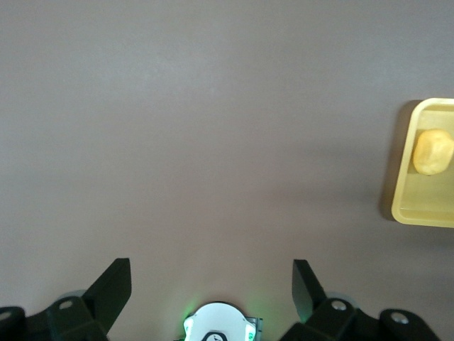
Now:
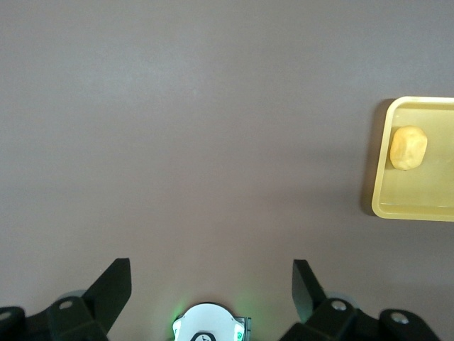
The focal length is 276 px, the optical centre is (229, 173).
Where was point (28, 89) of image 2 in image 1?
[47, 84]
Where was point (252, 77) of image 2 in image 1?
[271, 76]
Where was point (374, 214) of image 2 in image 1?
[393, 219]
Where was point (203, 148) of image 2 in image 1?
[220, 147]
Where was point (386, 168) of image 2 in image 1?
[409, 172]
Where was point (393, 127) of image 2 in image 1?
[418, 130]
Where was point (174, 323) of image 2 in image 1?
[185, 321]
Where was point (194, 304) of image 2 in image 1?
[205, 303]
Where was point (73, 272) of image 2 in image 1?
[87, 266]
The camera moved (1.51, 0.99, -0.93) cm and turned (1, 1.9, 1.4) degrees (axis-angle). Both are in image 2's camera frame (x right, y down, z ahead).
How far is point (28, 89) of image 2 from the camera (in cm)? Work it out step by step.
Match in image 1: (47, 84)
Lens distortion: small
With the camera's turn undone = (47, 84) rotated by (-1, -1.9, -1.4) degrees = (32, 92)
Parallax in x = 32 - 28 = 4 px, too small to triangulate
Depth by eye ≈ 60.6 cm
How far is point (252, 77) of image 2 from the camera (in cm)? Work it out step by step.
Match in image 1: (271, 76)
Lens distortion: small
With the camera's turn undone = (271, 76) rotated by (-1, -1.9, -1.4) degrees = (259, 81)
Parallax in x = 259 - 252 = 7 px, too small to triangulate
Depth by eye ≈ 57.3 cm
